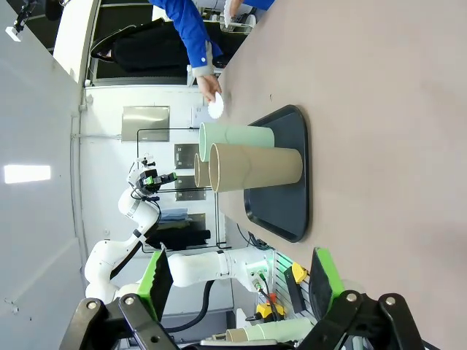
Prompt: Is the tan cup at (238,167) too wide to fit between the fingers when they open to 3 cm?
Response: yes

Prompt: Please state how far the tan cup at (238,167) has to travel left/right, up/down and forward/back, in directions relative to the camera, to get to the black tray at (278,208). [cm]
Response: right by 8.7, down by 7.9 and forward by 14.3

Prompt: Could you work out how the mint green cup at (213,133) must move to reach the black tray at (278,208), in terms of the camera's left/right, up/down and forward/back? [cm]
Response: right by 13.7, down by 15.6 and forward by 3.6

